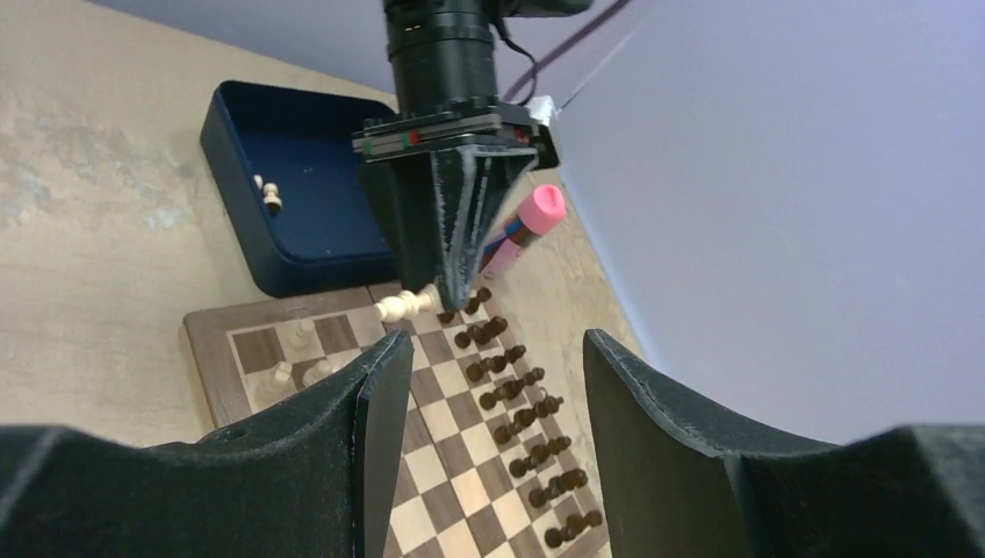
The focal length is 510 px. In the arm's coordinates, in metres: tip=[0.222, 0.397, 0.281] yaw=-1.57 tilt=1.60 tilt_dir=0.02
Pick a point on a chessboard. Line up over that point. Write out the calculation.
Chessboard: pixel (462, 516)
Where the gripper would land: (249, 538)
Gap right in the image ≈ 0.142 m
Gap up in the image ≈ 0.032 m
Image right, in the arm's axes = (cos(yaw), sin(yaw)) = (cos(-1.57), sin(-1.57)) = (0.001, -1.000)
Image up, in the arm's axes = (-sin(yaw), cos(yaw)) = (1.000, 0.001)
Move = gap right · image right + gap up · image up = 0.142 · (0.001, -1.000) + 0.032 · (1.000, 0.001) = (0.032, -0.142) m
Target = tip + move = (0.222, 0.397) + (0.032, -0.142) = (0.254, 0.255) m
Distance to move = √(0.032² + (-0.142)²) = 0.146 m
Lined up before moving (within 0.02 m)? 0.146 ≥ 0.02, so no
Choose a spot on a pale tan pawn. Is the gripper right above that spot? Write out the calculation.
Pale tan pawn: pixel (302, 334)
Where the gripper would land: (249, 538)
Gap right in the image ≈ -0.011 m (measured in the arm's xy plane; from this camera angle, the point appears right of the landing spot)
Gap up in the image ≈ 0.134 m
Image right, in the arm's axes = (cos(yaw), sin(yaw)) = (cos(-1.57), sin(-1.57)) = (0.001, -1.000)
Image up, in the arm's axes = (-sin(yaw), cos(yaw)) = (1.000, 0.001)
Move = gap right · image right + gap up · image up = -0.011 · (0.001, -1.000) + 0.134 · (1.000, 0.001) = (0.134, 0.011) m
Target = tip + move = (0.222, 0.397) + (0.134, 0.011) = (0.356, 0.408) m
Distance to move = √(0.134² + 0.011²) = 0.134 m
Lined up (within 0.02 m)? 0.134 ≥ 0.02, so no
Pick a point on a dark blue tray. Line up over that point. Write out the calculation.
Dark blue tray: pixel (278, 130)
Where the gripper would land: (249, 538)
Gap right in the image ≈ -0.090 m (measured in the arm's xy plane; from this camera angle, the point appears right of the landing spot)
Gap up in the image ≈ 0.356 m
Image right, in the arm's axes = (cos(yaw), sin(yaw)) = (cos(-1.57), sin(-1.57)) = (0.001, -1.000)
Image up, in the arm's axes = (-sin(yaw), cos(yaw)) = (1.000, 0.001)
Move = gap right · image right + gap up · image up = -0.090 · (0.001, -1.000) + 0.356 · (1.000, 0.001) = (0.356, 0.090) m
Target = tip + move = (0.222, 0.397) + (0.356, 0.090) = (0.578, 0.487) m
Distance to move = √(0.356² + 0.090²) = 0.367 m
Lined up before moving (within 0.02 m)? 0.367 ≥ 0.02, so no
